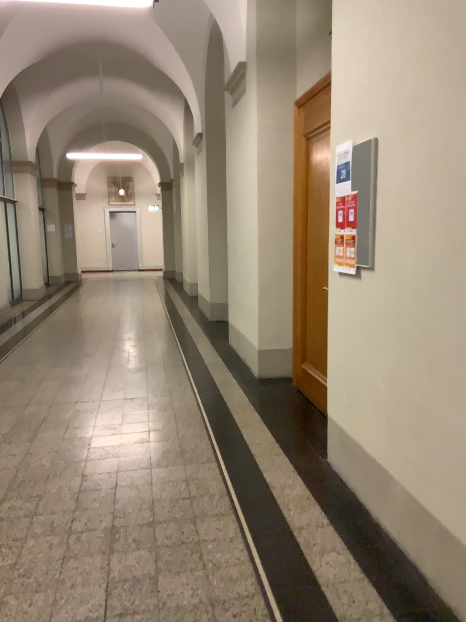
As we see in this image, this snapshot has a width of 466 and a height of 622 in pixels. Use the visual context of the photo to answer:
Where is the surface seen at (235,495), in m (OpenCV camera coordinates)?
(0.02, 1.03, 2.77)

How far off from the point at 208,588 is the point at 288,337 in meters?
2.99

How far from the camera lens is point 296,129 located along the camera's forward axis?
4.31 metres

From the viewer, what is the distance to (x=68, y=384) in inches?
188

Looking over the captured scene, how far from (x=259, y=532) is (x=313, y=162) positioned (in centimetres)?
272

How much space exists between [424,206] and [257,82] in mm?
3267

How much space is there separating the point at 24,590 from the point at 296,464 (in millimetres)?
1631

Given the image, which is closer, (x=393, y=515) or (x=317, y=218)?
(x=393, y=515)

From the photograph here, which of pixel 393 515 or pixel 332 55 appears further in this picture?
pixel 332 55

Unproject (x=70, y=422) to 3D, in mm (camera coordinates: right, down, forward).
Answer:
(-1210, 887, 3840)

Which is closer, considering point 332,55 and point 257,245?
point 332,55

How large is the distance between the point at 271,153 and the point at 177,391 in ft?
7.70

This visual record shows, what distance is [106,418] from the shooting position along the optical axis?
12.9 feet

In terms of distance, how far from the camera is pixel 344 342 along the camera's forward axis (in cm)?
288

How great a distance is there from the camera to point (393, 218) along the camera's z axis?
2236 millimetres

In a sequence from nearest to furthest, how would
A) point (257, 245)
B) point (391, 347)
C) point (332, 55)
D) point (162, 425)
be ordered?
point (391, 347), point (332, 55), point (162, 425), point (257, 245)

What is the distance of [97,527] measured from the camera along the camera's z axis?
8.14 feet

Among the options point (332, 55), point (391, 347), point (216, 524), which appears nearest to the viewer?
point (391, 347)

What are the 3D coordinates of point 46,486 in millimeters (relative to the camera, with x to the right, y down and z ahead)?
(-1053, 1029, 2904)

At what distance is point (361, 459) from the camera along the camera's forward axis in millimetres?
2689

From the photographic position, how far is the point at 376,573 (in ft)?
6.92

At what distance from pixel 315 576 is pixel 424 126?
183cm

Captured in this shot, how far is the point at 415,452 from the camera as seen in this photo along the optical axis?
214cm
